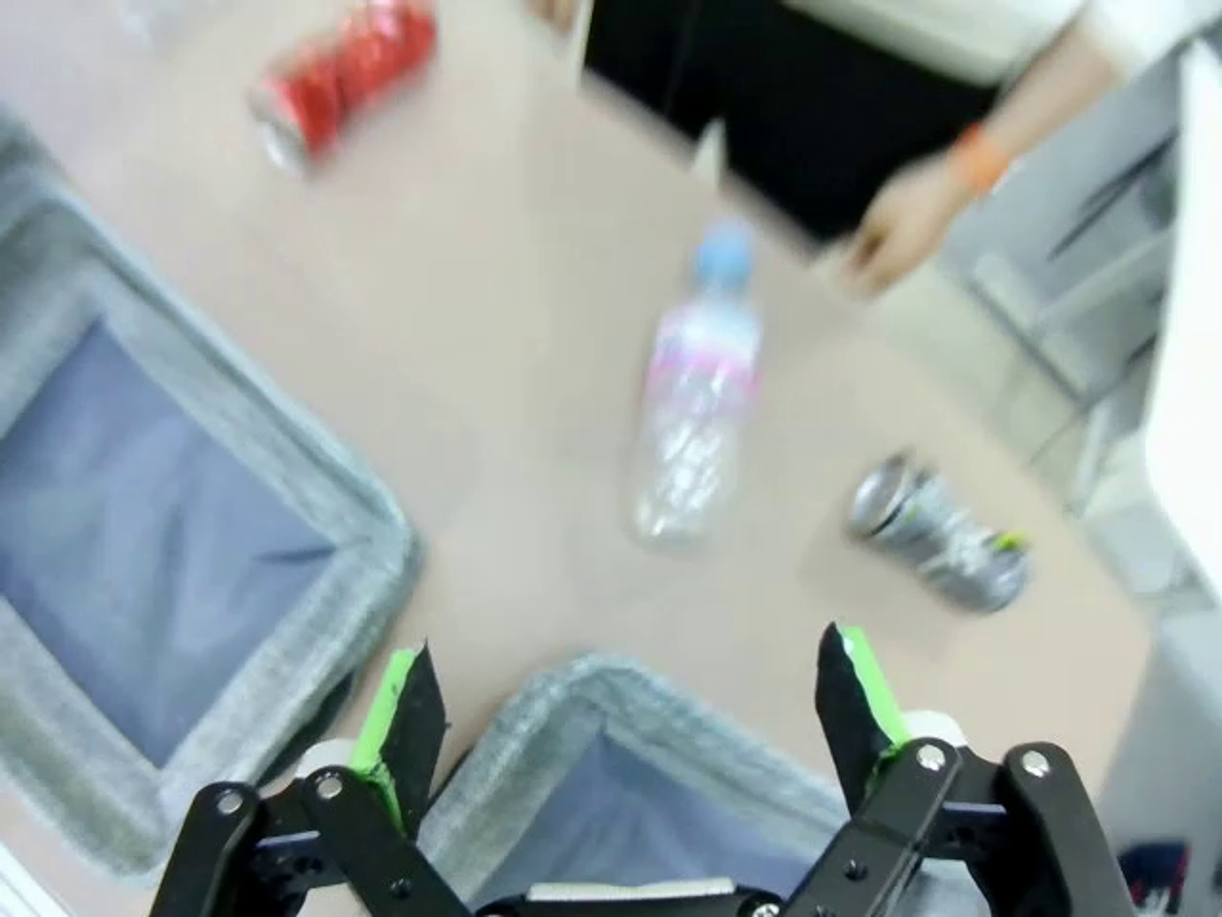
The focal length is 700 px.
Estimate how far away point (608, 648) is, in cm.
35.4
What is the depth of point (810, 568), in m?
0.390
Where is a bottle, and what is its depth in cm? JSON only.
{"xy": [707, 348], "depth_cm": 35.3}
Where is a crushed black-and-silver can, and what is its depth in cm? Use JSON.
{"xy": [905, 511], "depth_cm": 36.1}
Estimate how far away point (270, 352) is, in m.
0.346
